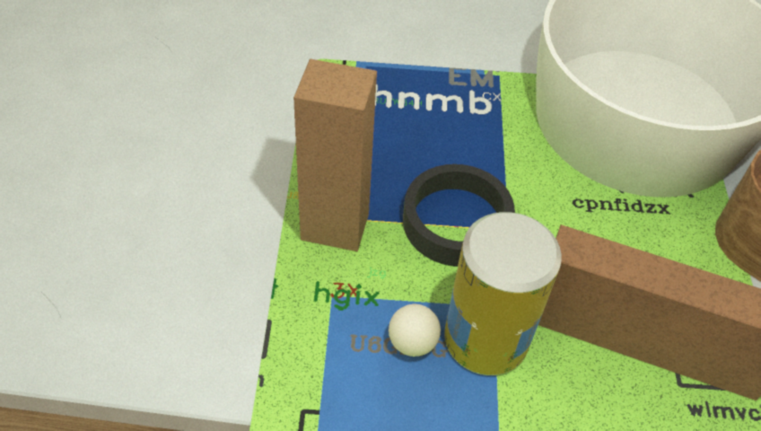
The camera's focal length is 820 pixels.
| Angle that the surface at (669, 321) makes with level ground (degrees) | 90 |
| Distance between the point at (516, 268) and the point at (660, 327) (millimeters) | 138 |
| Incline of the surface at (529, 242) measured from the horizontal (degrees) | 0 |
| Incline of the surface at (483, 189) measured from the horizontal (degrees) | 90 |
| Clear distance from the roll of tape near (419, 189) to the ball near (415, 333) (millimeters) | 60 |
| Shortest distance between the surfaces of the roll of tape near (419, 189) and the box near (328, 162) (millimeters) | 30 |
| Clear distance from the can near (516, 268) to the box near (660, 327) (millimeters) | 5 |
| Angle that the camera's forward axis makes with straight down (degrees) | 39 |
